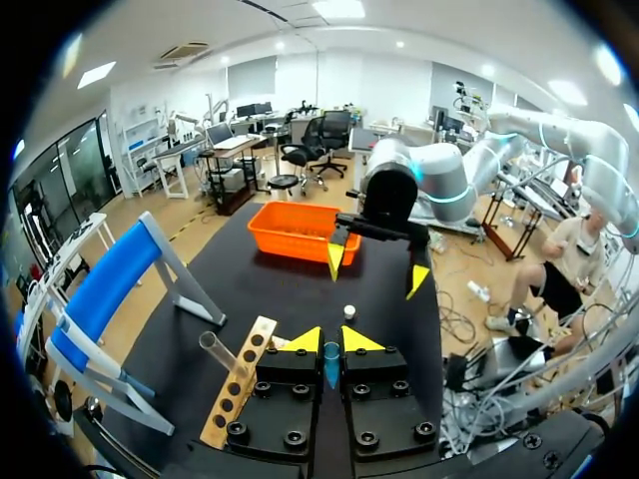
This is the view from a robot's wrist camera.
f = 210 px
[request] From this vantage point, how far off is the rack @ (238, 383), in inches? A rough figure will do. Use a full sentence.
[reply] The rack @ (238, 383) has a depth from the camera of 10 in.
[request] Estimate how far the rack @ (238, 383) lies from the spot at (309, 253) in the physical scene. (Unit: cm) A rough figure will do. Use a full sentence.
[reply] The distance separating the spot at (309, 253) and the rack @ (238, 383) is roughly 36 cm.
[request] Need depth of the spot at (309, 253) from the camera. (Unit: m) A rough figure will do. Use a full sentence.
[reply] Looking through the camera, the spot at (309, 253) is about 0.55 m away.
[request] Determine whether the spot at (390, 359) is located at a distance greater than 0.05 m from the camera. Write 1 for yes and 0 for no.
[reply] 1
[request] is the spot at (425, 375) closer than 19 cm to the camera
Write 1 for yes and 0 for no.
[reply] 0
